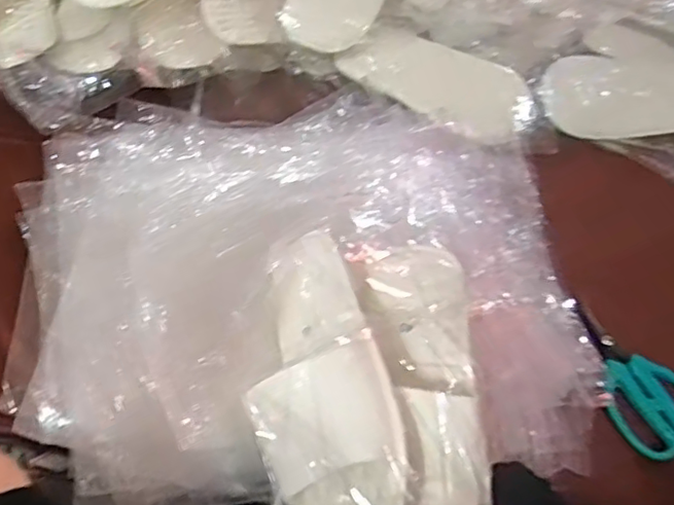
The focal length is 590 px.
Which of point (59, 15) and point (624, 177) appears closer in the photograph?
point (59, 15)

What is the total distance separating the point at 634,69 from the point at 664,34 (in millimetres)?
109

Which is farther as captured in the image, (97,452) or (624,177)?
(624,177)

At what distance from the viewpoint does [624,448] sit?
1.846 feet

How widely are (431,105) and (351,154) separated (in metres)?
0.170

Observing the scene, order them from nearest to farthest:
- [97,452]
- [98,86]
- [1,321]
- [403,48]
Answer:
[97,452] → [1,321] → [98,86] → [403,48]

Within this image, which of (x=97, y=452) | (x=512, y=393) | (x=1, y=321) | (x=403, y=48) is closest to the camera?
(x=97, y=452)

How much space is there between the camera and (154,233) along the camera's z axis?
0.521m

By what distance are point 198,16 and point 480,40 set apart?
1.095 feet

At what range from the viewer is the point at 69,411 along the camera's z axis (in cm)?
42.3

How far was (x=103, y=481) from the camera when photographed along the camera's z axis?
0.409 metres

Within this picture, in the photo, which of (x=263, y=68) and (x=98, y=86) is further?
(x=263, y=68)

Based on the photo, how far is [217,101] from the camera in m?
0.683

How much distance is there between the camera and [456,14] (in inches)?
29.22

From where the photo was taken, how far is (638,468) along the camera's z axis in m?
0.562

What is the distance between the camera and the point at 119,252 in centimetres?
50.7

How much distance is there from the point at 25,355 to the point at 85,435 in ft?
0.302

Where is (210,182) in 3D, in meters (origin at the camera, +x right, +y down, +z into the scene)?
(-0.122, -0.067, 0.553)

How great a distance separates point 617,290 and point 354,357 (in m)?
0.476

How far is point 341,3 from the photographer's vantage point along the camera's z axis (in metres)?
0.698

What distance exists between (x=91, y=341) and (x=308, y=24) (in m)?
0.443

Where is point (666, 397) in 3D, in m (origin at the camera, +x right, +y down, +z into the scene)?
(0.270, 0.121, 0.589)

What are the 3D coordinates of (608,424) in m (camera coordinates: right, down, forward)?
(0.217, 0.141, 0.566)
